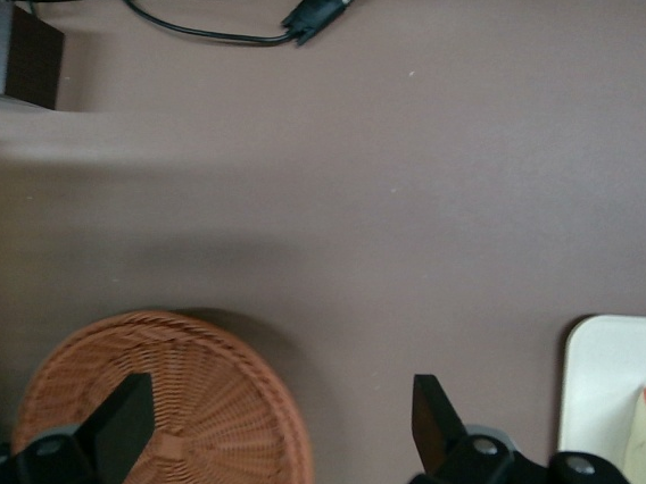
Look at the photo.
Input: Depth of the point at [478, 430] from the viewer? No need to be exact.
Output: 17 inches
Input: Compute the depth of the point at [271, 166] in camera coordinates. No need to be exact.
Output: 17 inches
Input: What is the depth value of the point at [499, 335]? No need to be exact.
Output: 17 inches
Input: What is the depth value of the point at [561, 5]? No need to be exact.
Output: 16 inches
